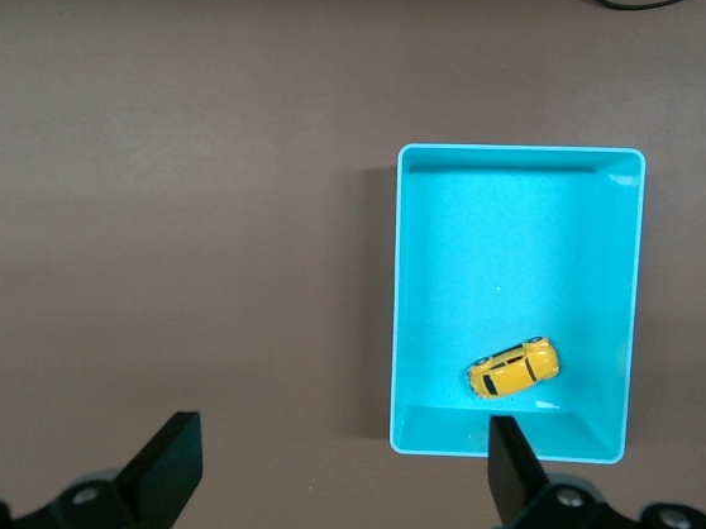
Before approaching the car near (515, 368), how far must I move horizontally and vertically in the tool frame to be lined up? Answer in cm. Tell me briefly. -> It's 16.8 cm to the right and 12.6 cm down.
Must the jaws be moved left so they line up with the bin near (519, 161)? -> no
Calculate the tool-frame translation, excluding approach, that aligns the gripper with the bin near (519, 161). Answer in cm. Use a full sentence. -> It's 16.8 cm to the right and 11.1 cm up in the gripper's frame.
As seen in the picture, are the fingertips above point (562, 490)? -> Yes.
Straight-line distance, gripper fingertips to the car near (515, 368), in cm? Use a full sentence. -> From the fingertips, the distance to the car near (515, 368) comes to 44.0 cm.
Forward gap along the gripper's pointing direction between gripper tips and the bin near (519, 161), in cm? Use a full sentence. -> In the gripper's forward direction, the gap from the tips to the bin near (519, 161) measures 39.9 cm.
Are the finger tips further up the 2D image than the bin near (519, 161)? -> No.
